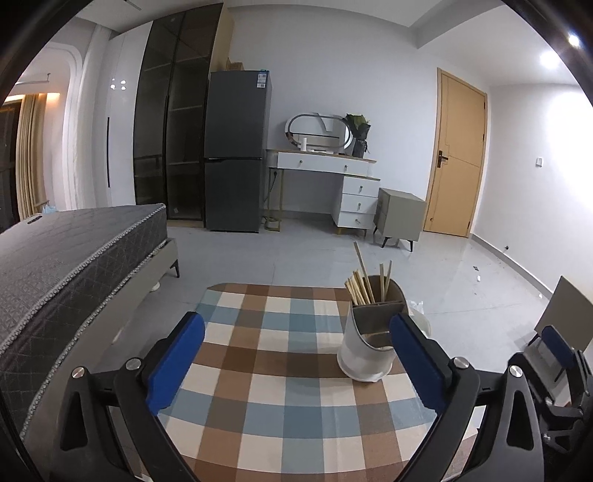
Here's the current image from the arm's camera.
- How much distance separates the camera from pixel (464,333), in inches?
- around 36.3 inches
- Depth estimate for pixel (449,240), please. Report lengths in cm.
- around 229.8 centimetres
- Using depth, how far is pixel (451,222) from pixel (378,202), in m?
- around 1.313 metres
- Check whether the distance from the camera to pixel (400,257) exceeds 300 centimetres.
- no
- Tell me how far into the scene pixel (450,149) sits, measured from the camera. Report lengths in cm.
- around 206.2 centimetres
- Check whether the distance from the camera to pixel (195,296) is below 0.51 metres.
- no
